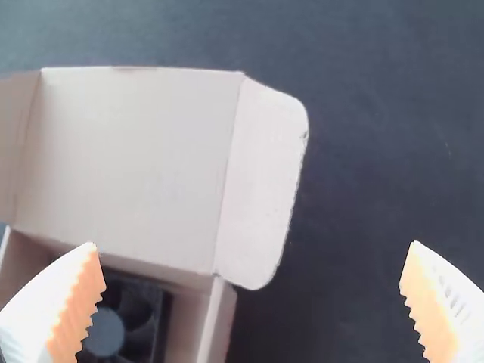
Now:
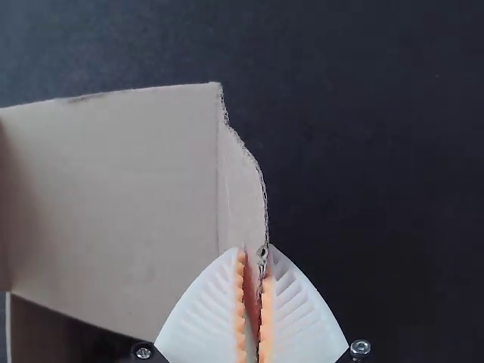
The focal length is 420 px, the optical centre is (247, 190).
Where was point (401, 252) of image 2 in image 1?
[338, 241]
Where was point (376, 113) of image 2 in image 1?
[326, 139]
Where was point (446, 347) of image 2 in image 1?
[376, 320]
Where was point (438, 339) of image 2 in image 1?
[369, 313]
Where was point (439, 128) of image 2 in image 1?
[374, 155]
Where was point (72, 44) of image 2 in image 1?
[78, 51]
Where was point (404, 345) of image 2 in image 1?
[340, 315]
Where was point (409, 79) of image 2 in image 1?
[354, 118]
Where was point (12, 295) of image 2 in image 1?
[11, 230]
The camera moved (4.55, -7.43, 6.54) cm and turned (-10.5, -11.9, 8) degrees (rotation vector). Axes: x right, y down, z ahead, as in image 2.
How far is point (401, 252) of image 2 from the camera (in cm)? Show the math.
Same point in image 1: (338, 241)
Lens distortion: too large to triangulate
Depth ≈ 25.2 cm
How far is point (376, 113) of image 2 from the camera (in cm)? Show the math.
Same point in image 1: (326, 139)
Lens distortion: too large to triangulate
Depth ≈ 27.6 cm
